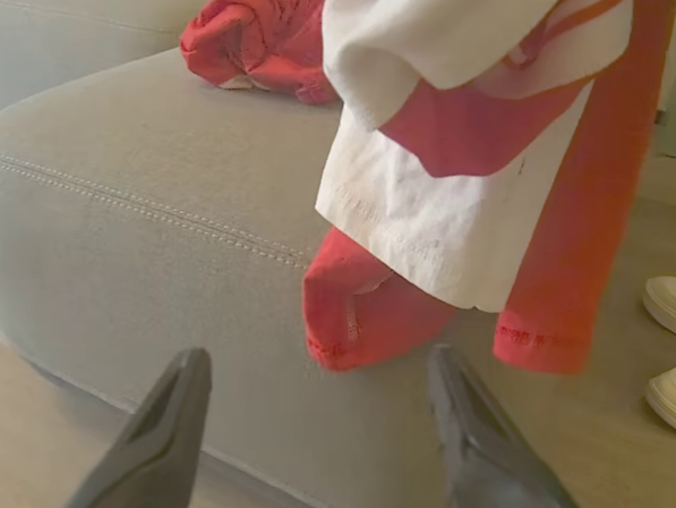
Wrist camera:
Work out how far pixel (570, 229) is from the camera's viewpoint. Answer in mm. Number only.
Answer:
232
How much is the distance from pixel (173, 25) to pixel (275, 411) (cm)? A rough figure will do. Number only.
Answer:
69
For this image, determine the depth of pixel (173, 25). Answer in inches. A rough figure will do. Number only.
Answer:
35
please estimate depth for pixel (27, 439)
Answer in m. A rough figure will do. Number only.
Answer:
0.63
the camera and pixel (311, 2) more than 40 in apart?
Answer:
No.
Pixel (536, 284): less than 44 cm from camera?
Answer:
Yes.
